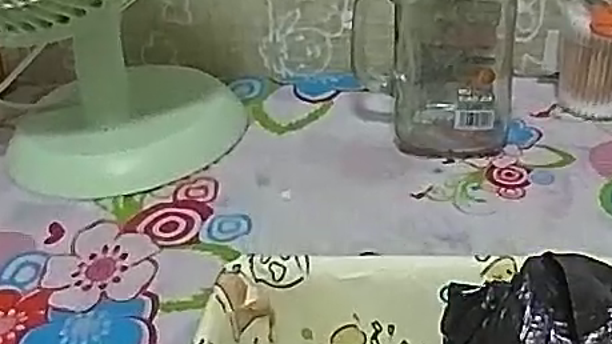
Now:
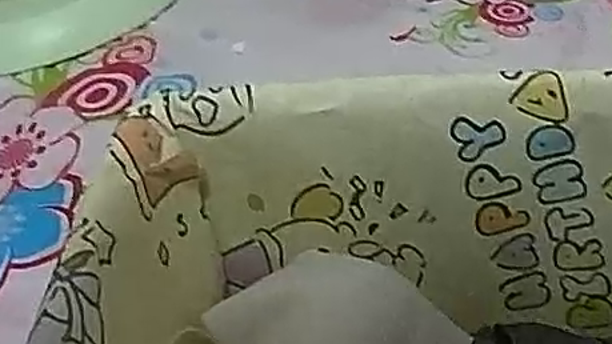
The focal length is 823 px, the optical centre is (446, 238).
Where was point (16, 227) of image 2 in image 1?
[105, 330]
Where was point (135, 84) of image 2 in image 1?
[200, 220]
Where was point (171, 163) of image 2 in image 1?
[253, 304]
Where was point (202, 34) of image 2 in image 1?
[256, 179]
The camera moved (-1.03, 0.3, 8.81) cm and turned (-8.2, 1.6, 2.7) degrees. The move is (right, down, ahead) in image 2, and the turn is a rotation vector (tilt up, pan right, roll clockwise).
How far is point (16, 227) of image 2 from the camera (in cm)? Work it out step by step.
Match in image 1: (105, 330)
Lens distortion: too large to triangulate
Estimated depth ≈ 28.6 cm
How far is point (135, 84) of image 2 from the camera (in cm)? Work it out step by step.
Match in image 1: (200, 220)
Lens distortion: too large to triangulate
Estimated depth ≈ 36.1 cm
